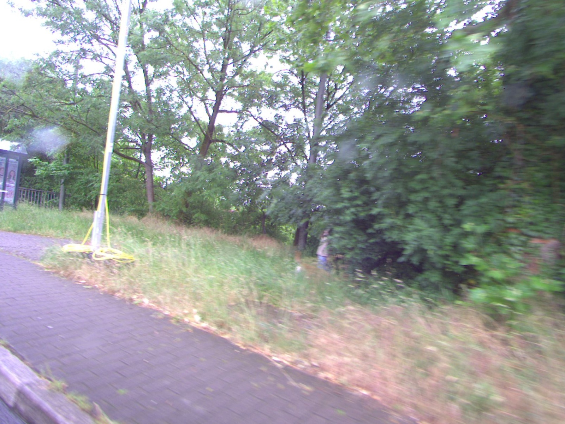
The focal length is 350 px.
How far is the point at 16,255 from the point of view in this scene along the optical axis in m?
7.23

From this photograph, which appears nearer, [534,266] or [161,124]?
[534,266]

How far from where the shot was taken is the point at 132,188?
1652 cm

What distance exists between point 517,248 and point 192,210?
14836 millimetres

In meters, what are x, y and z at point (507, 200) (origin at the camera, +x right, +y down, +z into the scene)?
(2.53, -0.12, 3.75)

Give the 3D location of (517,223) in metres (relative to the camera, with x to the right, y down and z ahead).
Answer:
(2.64, 0.12, 3.74)

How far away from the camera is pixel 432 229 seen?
387 cm

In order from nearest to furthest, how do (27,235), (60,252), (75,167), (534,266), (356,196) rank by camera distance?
(534,266) → (356,196) → (60,252) → (27,235) → (75,167)

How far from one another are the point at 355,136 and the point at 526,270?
2.48 metres

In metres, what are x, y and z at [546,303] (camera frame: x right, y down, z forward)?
(2.83, 0.94, 3.53)

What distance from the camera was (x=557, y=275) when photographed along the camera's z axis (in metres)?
3.56

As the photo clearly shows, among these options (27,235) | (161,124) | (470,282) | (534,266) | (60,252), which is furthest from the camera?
(161,124)

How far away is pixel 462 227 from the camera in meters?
4.02

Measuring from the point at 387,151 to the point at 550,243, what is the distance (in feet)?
6.66

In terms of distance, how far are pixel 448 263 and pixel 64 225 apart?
11.3 meters

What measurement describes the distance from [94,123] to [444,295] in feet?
48.6

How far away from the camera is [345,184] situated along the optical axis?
5.09m

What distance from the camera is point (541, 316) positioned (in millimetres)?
3189

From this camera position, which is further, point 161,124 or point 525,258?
point 161,124

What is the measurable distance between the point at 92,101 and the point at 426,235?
1173 centimetres

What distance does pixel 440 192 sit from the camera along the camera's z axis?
4061 mm

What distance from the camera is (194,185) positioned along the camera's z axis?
13.9m

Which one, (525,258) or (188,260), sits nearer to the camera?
(525,258)
